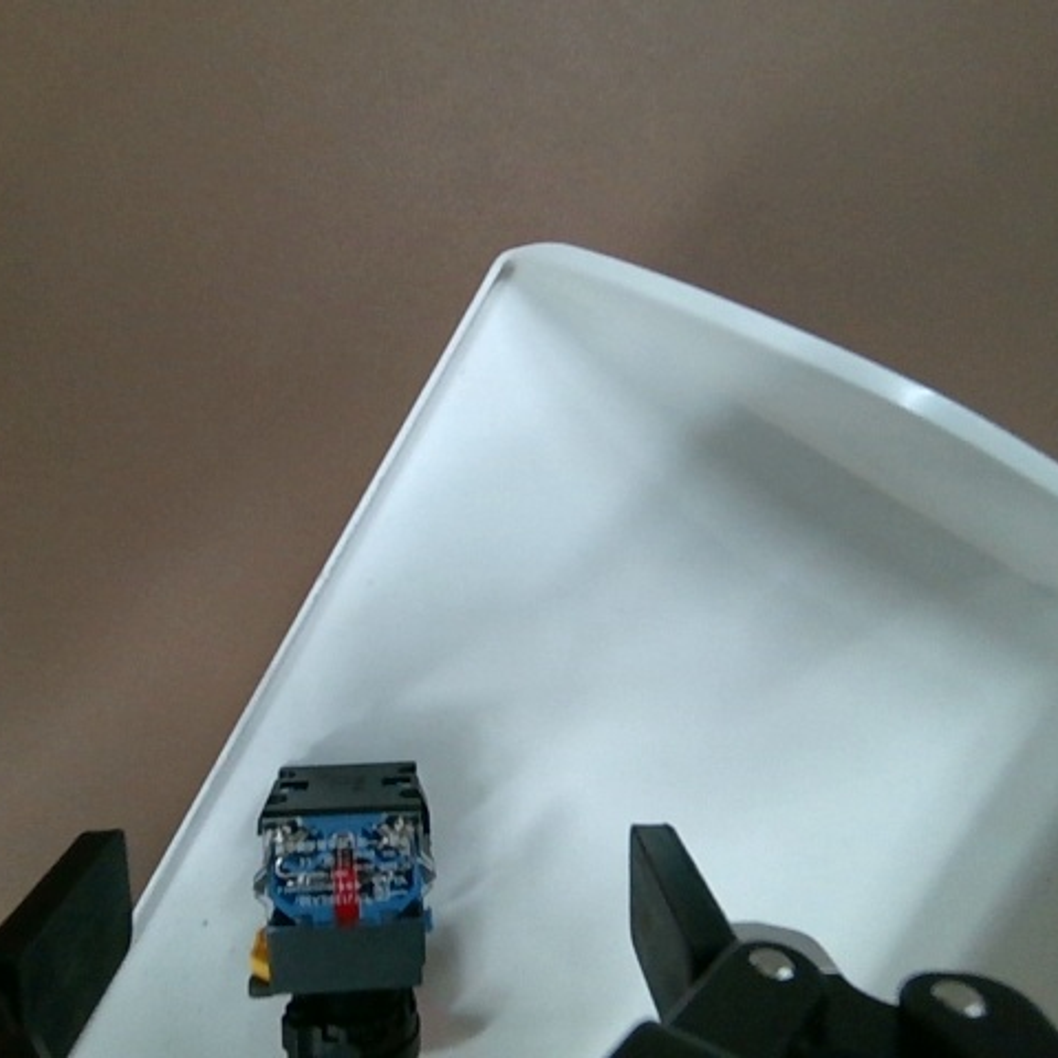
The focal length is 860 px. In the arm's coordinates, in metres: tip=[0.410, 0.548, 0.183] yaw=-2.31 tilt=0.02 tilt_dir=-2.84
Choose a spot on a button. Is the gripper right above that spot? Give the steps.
Button: at (347, 876)
Where the gripper would land: (381, 803)
Offset right in the picture ≈ -0.008 m
Offset up in the picture ≈ -0.014 m
Picture right, in the arm's axes = (cos(yaw), sin(yaw)) = (cos(-2.31), sin(-2.31)) = (-0.674, -0.739)
Picture up, in the arm's axes = (-sin(yaw), cos(yaw)) = (0.739, -0.674)
Move = offset right × picture right + offset up × picture up = -0.008 × (-0.674, -0.739) + (-0.014) × (0.739, -0.674) = (-0.005, 0.015) m
Target = tip + move = (0.410, 0.548) + (-0.005, 0.015) = (0.405, 0.563) m
Distance to move = √((-0.005)² + 0.015²) = 0.016 m
Lined up (within 0.02 m)? 0.016 < 0.02, so yes
